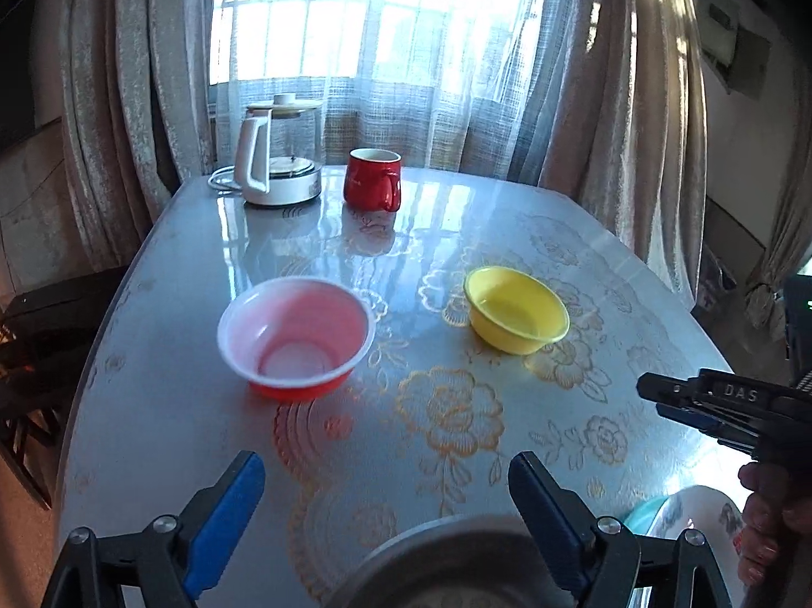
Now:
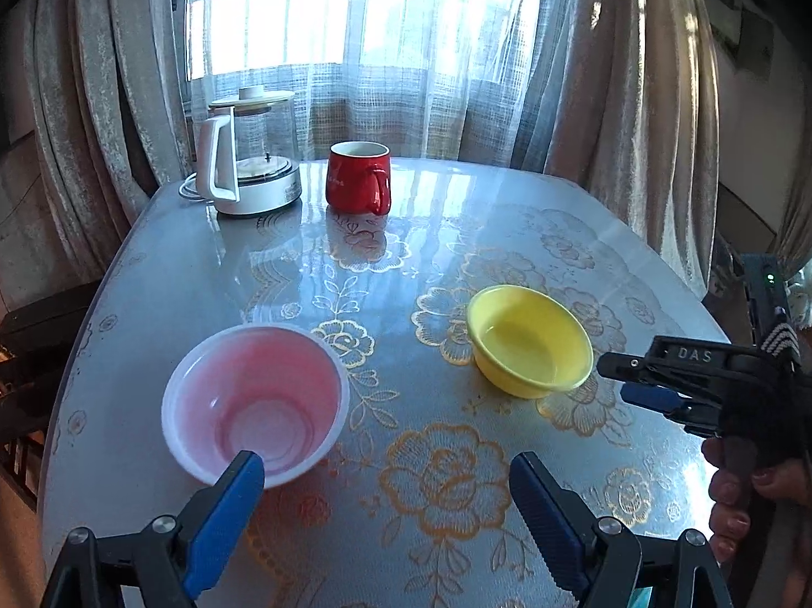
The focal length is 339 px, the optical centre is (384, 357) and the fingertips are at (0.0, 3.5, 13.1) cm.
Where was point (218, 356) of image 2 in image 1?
[262, 301]
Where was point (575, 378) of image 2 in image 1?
[553, 334]
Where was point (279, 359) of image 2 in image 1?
[315, 306]
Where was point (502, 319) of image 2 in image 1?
[494, 292]
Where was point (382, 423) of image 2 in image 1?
[395, 364]
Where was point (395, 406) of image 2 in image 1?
[405, 352]
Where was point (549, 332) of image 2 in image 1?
[533, 303]
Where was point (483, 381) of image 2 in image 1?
[478, 339]
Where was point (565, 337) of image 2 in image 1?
[546, 307]
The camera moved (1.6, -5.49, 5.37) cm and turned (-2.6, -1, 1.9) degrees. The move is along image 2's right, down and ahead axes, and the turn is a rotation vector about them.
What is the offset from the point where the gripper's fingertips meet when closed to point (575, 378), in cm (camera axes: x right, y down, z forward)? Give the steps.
In image 1: (553, 334)
Lens distortion: noticeable, but triangulation still works here
Corrected for the turn = (553, 334) rotated by (2.6, 1, -1.9) degrees = (560, 312)
Parallax in y = 312 - 378 = -66 px
Pixels from centre = 312 - 357 = -45 px
Depth = (focal length * move down - pixels from centre * move ahead) / parallax = (339 * (-5.49) - (-45) * 5.37) / (-66) = (-1861.11 - (-241.65)) / (-66) = -1619.46 / (-66) = 24.5 cm
Right of the camera ≈ 15.5 cm
Down from the camera ≈ 1.7 cm
From the fingertips = (right, down, depth) - fingertips = (15.5, 1.7, 24.5) - (0.0, 3.5, 13.1) = (15.5, -1.8, 11.4) cm
Would the fingertips close on that exact spot? no
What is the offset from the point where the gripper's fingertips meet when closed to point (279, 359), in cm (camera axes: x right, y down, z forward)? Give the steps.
In image 1: (315, 306)
Lens distortion: small
Corrected for the turn = (315, 306) rotated by (2.6, 1, -1.9) degrees = (319, 293)
Parallax in y = 293 - 359 = -66 px
Pixels from centre = 293 - 357 = -64 px
Depth = (focal length * move down - pixels from centre * move ahead) / parallax = (339 * (-5.49) - (-64) * 5.37) / (-66) = (-1861.11 - (-343.68)) / (-66) = -1517.43 / (-66) = 23.0 cm
Right of the camera ≈ -7.4 cm
Down from the camera ≈ 0.1 cm
From the fingertips = (right, down, depth) - fingertips = (-7.4, 0.1, 23.0) - (0.0, 3.5, 13.1) = (-7.4, -3.4, 9.9) cm
Would the fingertips close on that exact spot? no
